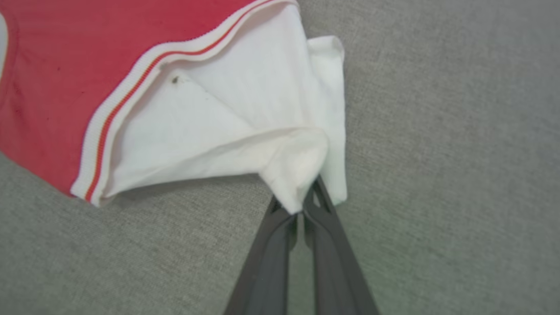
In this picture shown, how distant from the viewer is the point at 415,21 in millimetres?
161

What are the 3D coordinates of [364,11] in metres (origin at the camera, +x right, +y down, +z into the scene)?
(0.056, -0.098, 0.163)

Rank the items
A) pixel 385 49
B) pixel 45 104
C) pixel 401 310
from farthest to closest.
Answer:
pixel 385 49
pixel 45 104
pixel 401 310

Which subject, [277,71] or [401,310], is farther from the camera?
[277,71]

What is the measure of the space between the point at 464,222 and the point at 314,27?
0.140 m

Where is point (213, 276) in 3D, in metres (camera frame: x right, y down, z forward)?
(-0.030, 0.054, 0.114)

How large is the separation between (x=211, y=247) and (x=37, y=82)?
12.7 centimetres

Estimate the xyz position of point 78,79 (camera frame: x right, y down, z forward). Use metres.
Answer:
(-0.105, -0.041, 0.134)

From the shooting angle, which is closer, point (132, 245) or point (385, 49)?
point (132, 245)

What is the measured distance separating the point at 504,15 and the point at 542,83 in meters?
0.063

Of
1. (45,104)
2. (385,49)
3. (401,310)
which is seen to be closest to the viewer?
(401,310)

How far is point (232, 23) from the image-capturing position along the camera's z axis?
0.139 metres

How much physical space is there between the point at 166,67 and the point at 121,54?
1.12 inches

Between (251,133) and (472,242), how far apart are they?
0.385 ft

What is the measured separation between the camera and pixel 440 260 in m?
0.110

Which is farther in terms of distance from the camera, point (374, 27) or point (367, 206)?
point (374, 27)

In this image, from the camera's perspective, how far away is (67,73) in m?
0.135

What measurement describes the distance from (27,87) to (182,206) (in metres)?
0.105

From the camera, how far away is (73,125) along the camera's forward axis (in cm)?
12.4

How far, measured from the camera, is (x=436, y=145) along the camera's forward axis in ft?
0.425

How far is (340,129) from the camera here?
0.393 feet

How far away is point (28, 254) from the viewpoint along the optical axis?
0.122 metres

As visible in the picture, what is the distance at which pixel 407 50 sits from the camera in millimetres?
152
